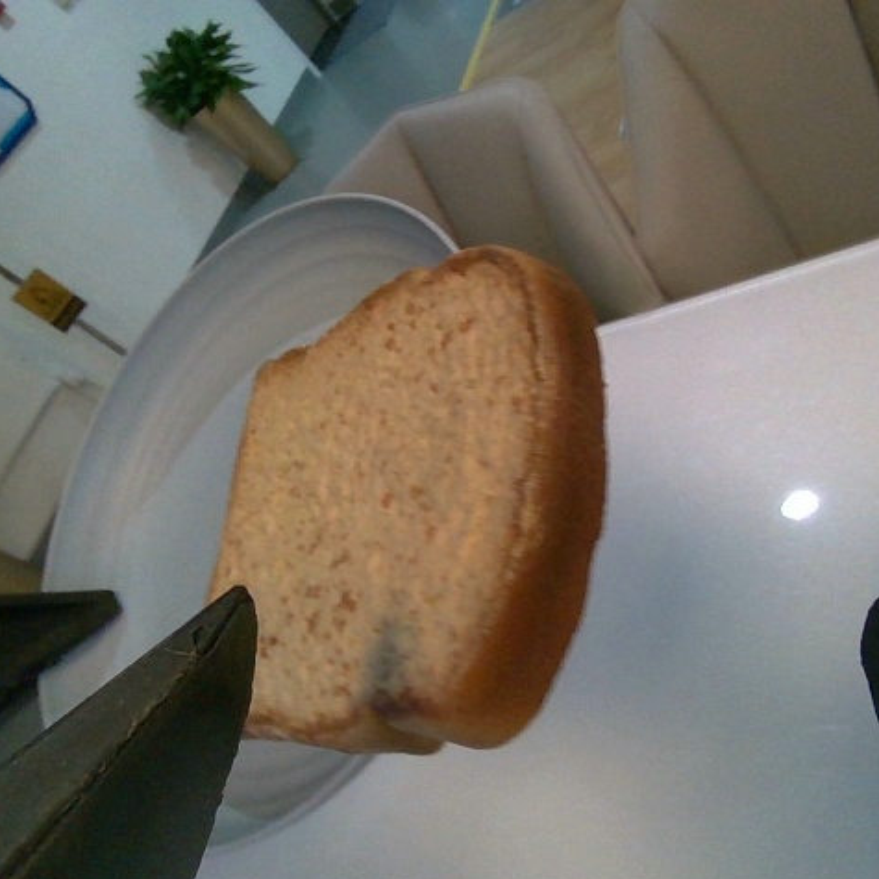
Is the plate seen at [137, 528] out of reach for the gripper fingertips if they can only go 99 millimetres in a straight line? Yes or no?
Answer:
Yes.
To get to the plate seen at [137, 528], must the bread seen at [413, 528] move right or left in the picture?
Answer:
left
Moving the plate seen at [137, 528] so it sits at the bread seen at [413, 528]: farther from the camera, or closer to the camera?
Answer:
closer
